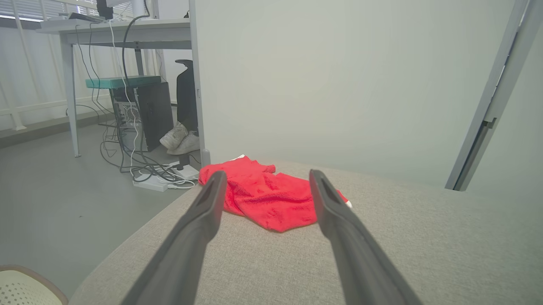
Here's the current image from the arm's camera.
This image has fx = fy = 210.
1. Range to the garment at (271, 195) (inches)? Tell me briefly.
The garment at (271, 195) lies at roughly 12.9 inches from the camera.
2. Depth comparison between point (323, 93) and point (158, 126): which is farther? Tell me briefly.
Depth comparison of point (323, 93) and point (158, 126): the farther is point (158, 126).
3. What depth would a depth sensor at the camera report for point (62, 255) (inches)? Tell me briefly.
Point (62, 255) sits 26.3 inches from the camera.
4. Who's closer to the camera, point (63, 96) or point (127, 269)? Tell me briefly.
Point (63, 96) and point (127, 269) differ in depth, and the closer of them is point (127, 269).
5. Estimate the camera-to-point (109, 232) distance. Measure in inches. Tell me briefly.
Point (109, 232) appears at a camera distance of 30.6 inches.
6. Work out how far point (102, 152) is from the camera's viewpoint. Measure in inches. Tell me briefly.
The distance from the camera to point (102, 152) is 56.1 inches.
